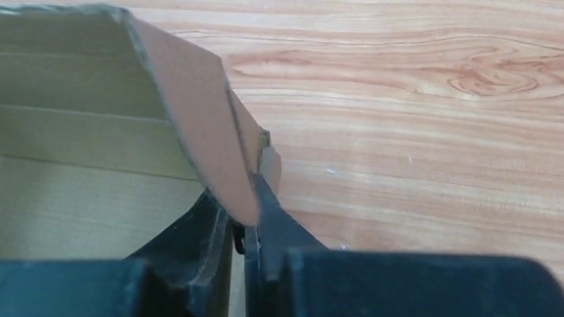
Lateral shift needed to align the end effector with the box at (x=35, y=126)? No need to be exact. Say it as you would aloud.
=> Left nine centimetres.
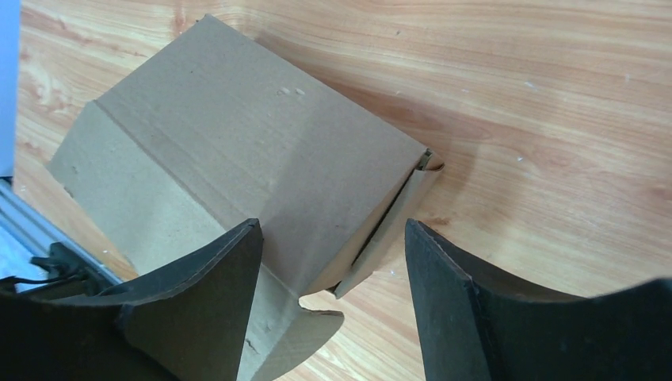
Lateral shift needed to align the end effector with the paper box at (x=220, y=140)? No need to be exact. Say it as you would aloud.
=> Left five centimetres.
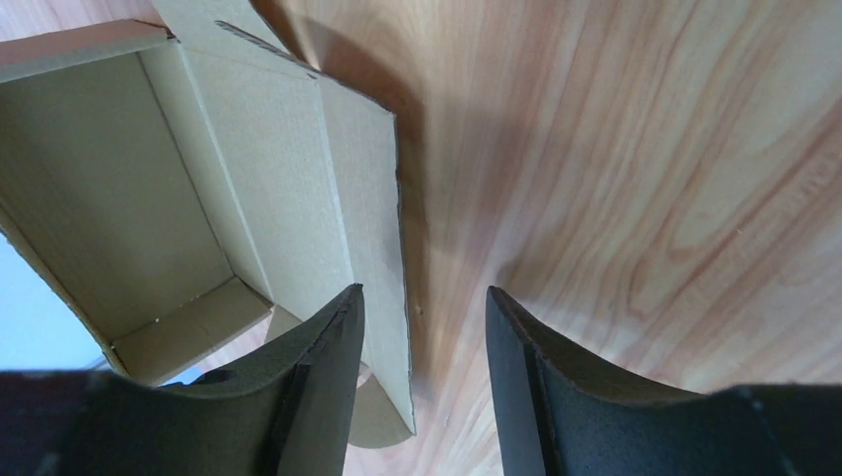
Lateral shift needed to align the end effector with the box at (x=200, y=185)? No need to be exact. Say it as you would aloud.
=> Left fourteen centimetres.
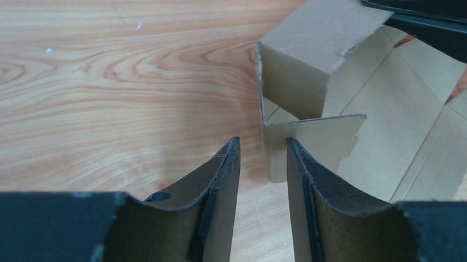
Lateral shift needed to align the end effector with the paper box at (x=355, y=92)? No need to be exact. Say it as you would aloud.
=> Right nine centimetres.
